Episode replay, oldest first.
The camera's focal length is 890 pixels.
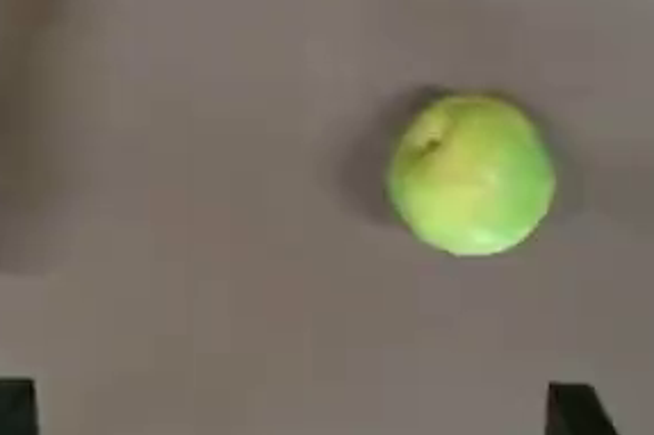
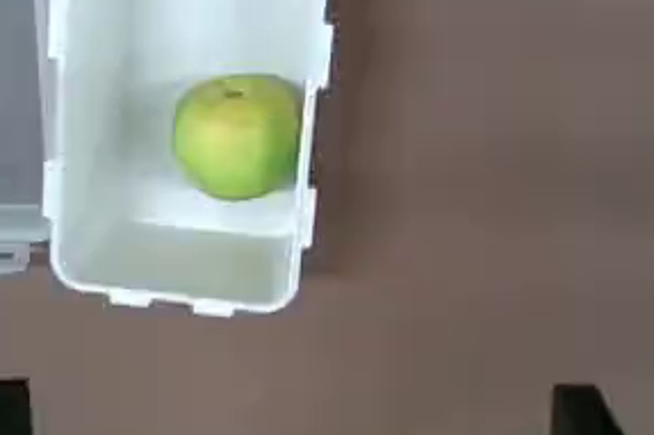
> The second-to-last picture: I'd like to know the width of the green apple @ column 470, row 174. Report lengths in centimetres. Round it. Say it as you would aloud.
Eight centimetres.
